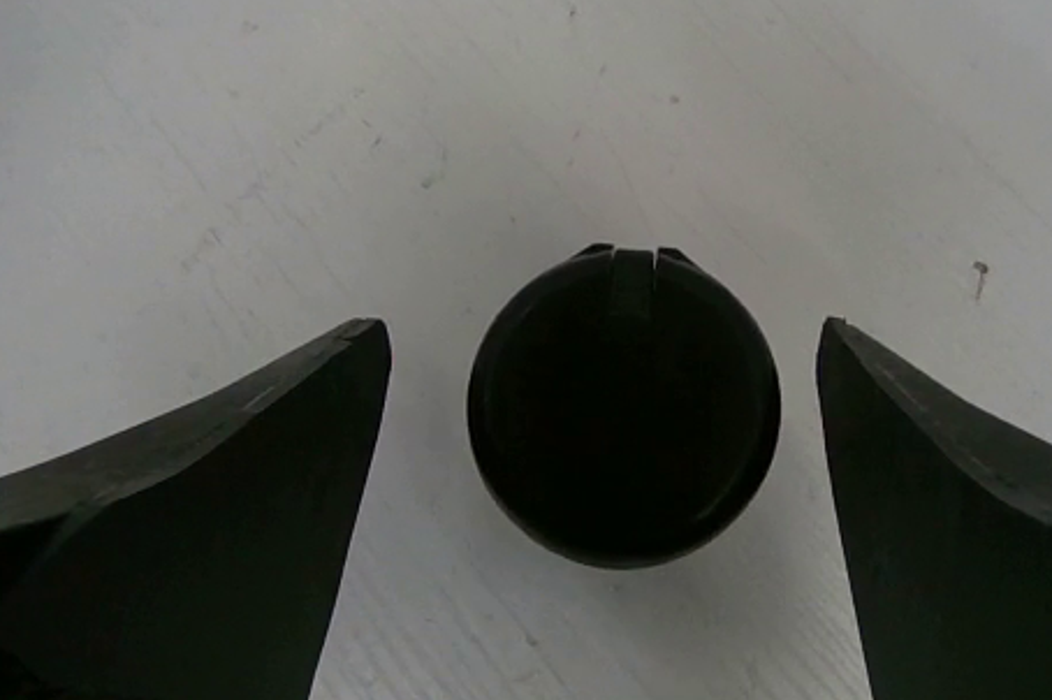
Operator: how wide would u say the black cap at (622, 411) is
Robot: 3.9 cm.
Operator: How far back from the lens is the black cap at (622, 411)?
Robot: 11.3 cm.
